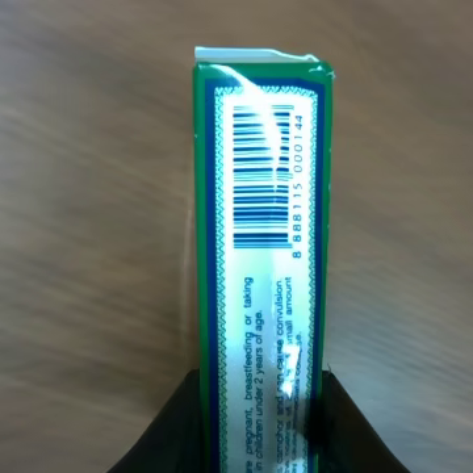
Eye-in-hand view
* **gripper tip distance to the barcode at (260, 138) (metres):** 0.06
